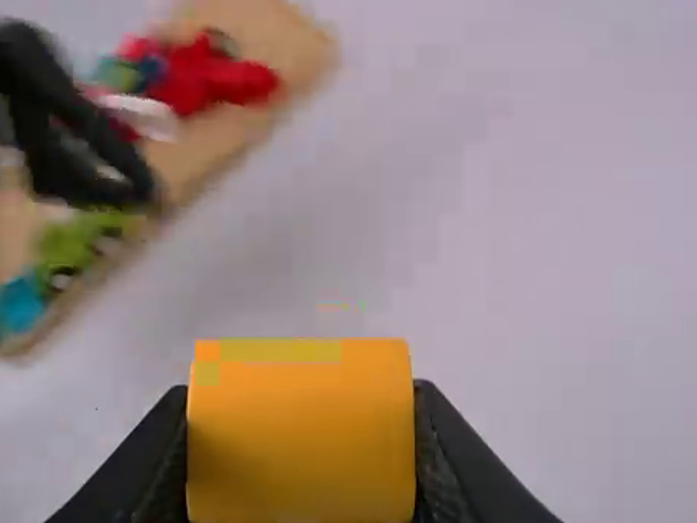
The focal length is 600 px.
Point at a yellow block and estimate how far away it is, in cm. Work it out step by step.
Position in the image: (301, 426)
Edges: (301, 340), (301, 520)
Size in pixels = 520 − 340 = 180 px
Physical size ≈ 2.4 cm
Distance = focal length × physical size ÷ size in pixels = 600 × 2.4 ÷ 180 = 8.0 cm
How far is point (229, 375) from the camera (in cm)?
8.7
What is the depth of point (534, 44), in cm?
34.6
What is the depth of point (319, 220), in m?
0.369
